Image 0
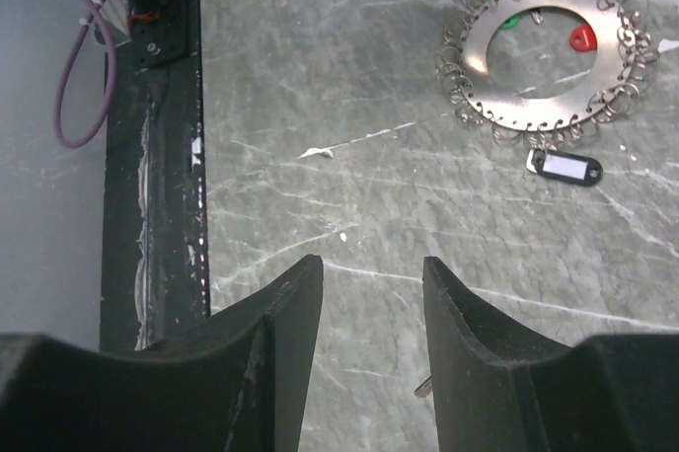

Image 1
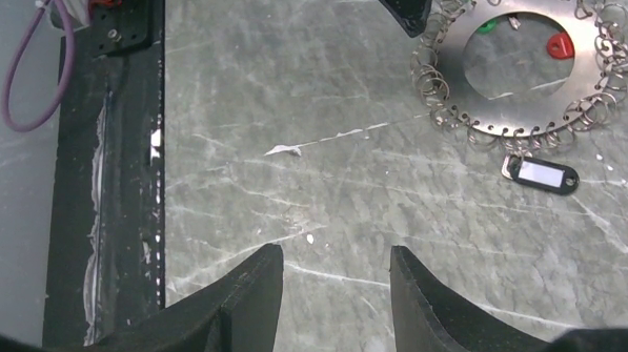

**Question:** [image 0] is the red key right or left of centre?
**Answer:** right

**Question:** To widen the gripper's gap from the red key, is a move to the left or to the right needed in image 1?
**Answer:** left

